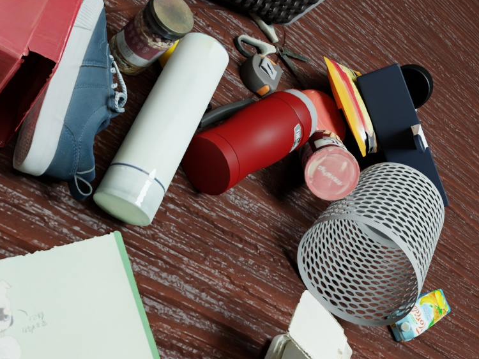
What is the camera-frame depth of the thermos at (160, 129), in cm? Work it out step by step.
Edge pixels: (215, 39), (115, 217)
Actual span parallel to the image plane ≈ 22.8 cm
Span in the image = √((215 − 115)² + (217 − 39)²) = 204 px
Focal length ≈ 590 px
Depth = focal length × actual span / span in the image = 590 × 22.8 / 204 = 65.9 cm
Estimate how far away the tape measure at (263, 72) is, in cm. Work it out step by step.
Edge pixels: (243, 62), (276, 88)
Actual span parallel to the image plane ≈ 6.3 cm
Span in the image = √((276 − 243)² + (88 − 62)²) = 42 px
Depth = focal length × actual span / span in the image = 590 × 6.3 / 42 = 88.5 cm
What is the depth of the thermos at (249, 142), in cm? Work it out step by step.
Edge pixels: (187, 176), (314, 104)
Actual span parallel to the image plane ≈ 19.0 cm
Span in the image = √((314 − 187)² + (176 − 104)²) = 146 px
Depth = focal length × actual span / span in the image = 590 × 19.0 / 146 = 76.8 cm
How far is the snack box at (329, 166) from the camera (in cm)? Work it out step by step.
Edge pixels: (328, 131), (328, 201)
Actual span parallel to the image plane ≈ 9.7 cm
Span in the image = 201 − 131 = 70 px
Depth = focal length × actual span / span in the image = 590 × 9.7 / 70 = 81.8 cm
